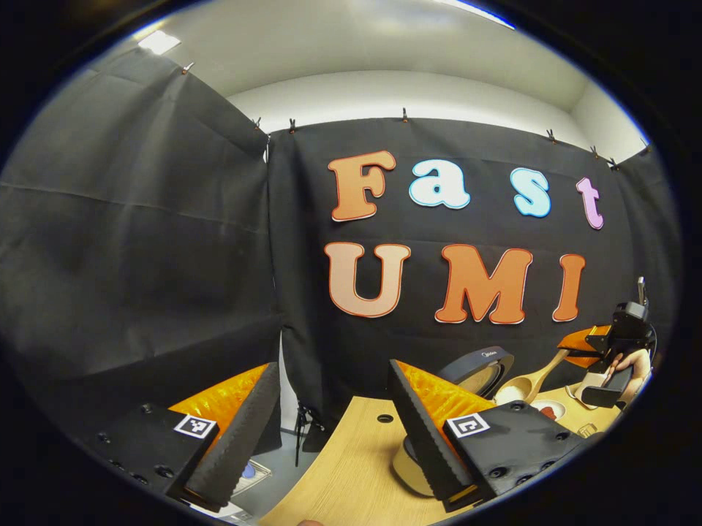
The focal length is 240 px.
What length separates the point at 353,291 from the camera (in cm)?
87.1

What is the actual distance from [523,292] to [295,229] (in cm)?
94.9

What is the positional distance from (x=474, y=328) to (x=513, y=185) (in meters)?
0.642

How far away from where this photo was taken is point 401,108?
33.35 inches

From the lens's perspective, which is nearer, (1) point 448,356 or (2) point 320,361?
(1) point 448,356

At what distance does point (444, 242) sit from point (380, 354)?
53.8 centimetres

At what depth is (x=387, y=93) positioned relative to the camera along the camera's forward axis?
85.5 centimetres

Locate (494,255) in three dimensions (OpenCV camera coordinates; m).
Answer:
(0.517, -0.032, 0.725)

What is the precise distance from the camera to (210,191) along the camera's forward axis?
0.594 m

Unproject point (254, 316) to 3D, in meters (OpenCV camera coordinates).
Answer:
(-0.352, 0.227, 0.788)

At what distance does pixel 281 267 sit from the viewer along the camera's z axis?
933 millimetres

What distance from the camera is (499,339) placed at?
0.710 m

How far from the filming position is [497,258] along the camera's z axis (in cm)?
72.2

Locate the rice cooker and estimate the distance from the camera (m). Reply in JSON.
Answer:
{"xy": [482, 369], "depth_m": 0.318}

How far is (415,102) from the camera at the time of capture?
832mm

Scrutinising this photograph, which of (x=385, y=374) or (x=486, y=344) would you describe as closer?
(x=486, y=344)

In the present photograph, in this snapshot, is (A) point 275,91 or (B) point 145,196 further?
(A) point 275,91

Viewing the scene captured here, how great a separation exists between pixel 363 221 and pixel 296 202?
11.93 inches
